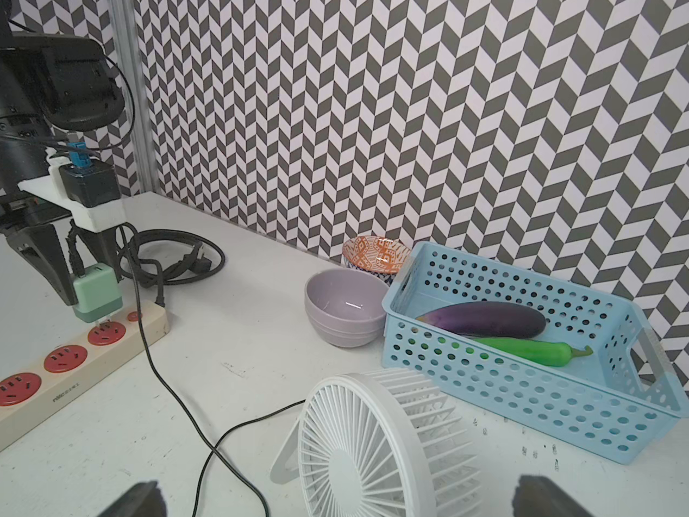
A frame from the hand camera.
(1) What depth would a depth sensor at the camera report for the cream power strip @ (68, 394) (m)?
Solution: Approximately 0.358m.
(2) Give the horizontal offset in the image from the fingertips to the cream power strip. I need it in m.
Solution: Left 0.242m.
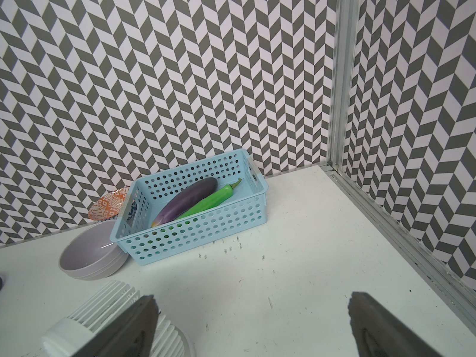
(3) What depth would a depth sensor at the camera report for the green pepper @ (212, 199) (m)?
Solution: Approximately 0.474m.
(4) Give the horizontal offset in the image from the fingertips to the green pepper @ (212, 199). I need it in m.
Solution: Left 0.061m.
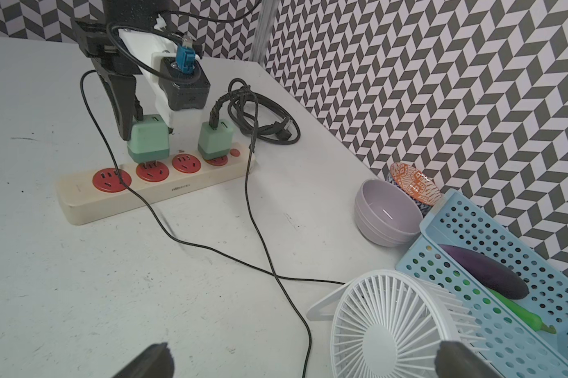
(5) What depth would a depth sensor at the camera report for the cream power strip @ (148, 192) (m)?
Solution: Approximately 0.340m.
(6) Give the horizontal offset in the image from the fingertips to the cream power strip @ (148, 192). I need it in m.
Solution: Left 0.171m.
